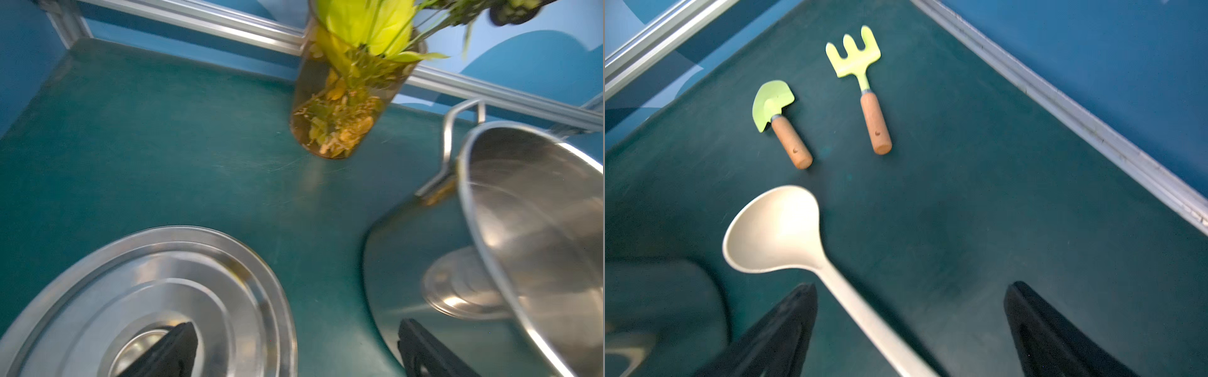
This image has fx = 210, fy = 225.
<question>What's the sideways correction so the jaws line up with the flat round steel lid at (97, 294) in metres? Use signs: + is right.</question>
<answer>-0.189</answer>
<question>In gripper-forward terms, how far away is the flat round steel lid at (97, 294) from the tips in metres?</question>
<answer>0.078</answer>
